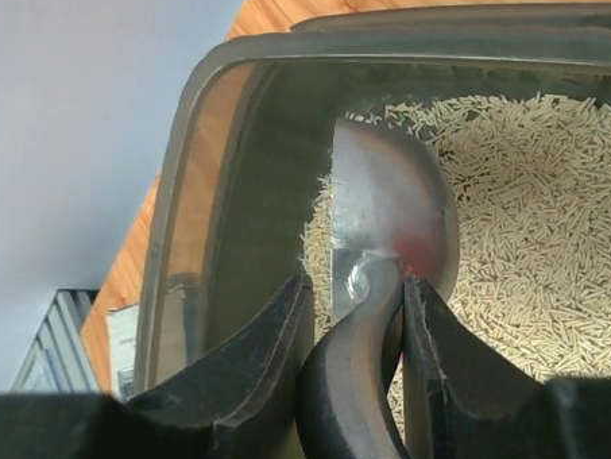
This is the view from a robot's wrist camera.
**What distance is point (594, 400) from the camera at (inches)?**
about 1.3in

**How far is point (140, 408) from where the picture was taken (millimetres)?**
about 73mm

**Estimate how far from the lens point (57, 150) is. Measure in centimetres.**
about 53.6cm

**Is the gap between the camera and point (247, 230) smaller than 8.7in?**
no

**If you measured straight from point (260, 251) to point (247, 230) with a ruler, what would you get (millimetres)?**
about 18mm

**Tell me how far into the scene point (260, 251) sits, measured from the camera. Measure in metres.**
about 0.367m

